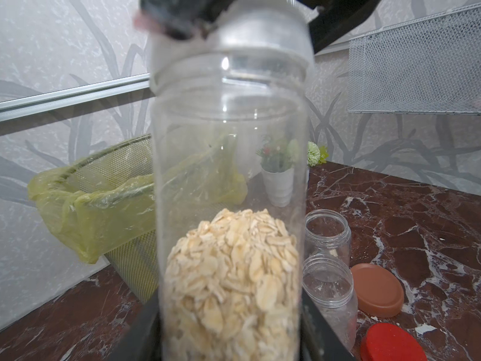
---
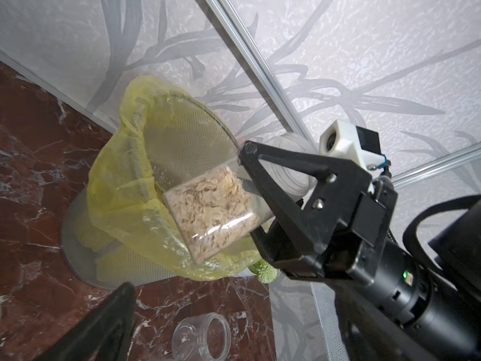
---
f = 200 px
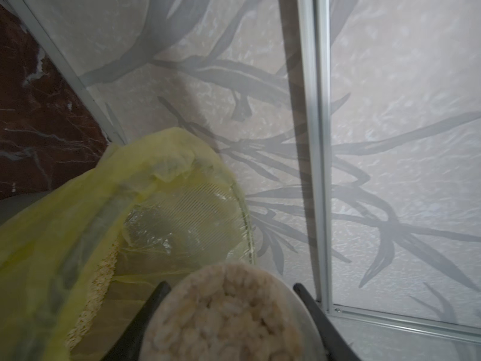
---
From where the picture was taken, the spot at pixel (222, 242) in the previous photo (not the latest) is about 13.3 cm away.
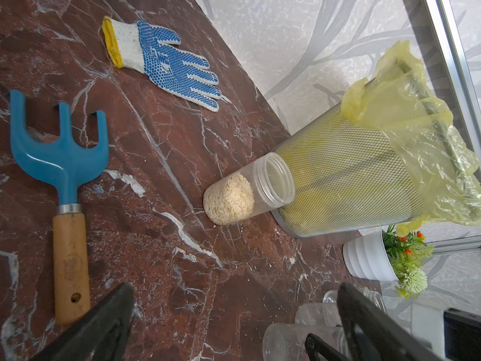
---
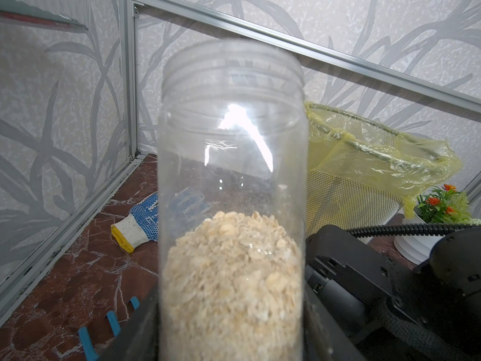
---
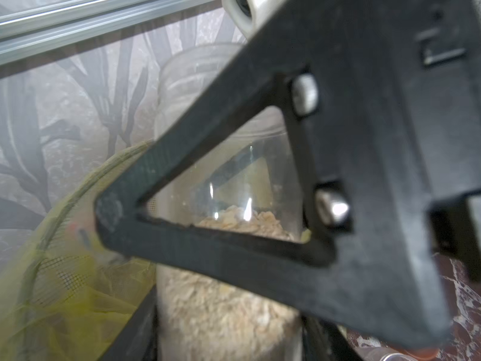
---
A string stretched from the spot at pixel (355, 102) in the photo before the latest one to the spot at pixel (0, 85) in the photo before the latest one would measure 77.4 cm.
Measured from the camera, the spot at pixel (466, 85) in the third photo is 24.6 cm away.
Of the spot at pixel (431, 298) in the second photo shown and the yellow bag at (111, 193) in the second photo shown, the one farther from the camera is the yellow bag at (111, 193) in the second photo shown.
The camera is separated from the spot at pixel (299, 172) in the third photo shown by 39.0 cm.
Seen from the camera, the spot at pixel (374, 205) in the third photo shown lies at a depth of 39.6 cm.
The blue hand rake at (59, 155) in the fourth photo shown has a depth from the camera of 17.9 cm.
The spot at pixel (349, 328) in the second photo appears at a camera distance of 8.5 cm.
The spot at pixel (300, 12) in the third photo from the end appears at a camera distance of 49.3 cm.
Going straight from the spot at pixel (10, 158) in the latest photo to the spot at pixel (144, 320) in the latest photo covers 35.6 cm.
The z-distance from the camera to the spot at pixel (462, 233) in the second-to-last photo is 14.6 cm.
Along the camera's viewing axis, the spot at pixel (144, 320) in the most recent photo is 7.1 cm out.
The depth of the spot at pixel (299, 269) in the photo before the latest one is 7.1 cm.
